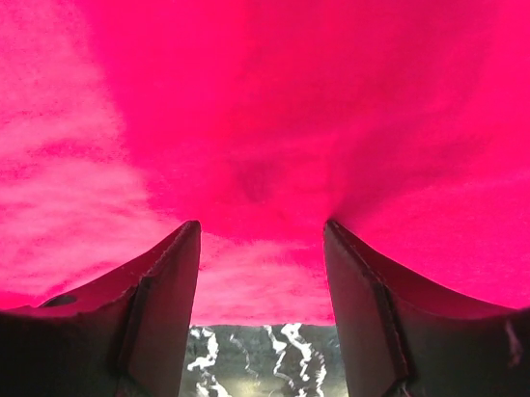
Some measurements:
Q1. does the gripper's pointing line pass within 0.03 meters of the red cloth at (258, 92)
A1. no

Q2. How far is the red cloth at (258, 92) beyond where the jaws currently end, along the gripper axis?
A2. 0.5 inches ahead.

